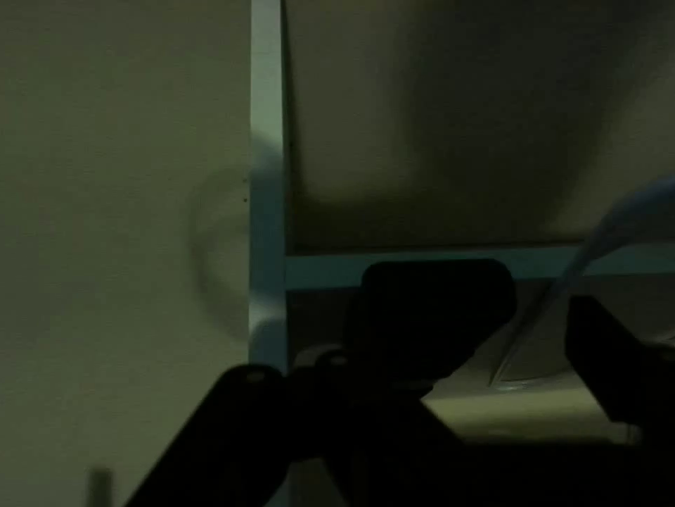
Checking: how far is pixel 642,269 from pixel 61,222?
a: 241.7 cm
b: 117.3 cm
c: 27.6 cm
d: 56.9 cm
d

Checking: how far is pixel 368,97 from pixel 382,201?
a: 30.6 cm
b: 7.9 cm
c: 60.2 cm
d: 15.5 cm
d

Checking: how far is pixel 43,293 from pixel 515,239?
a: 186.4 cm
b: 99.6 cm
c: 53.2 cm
c

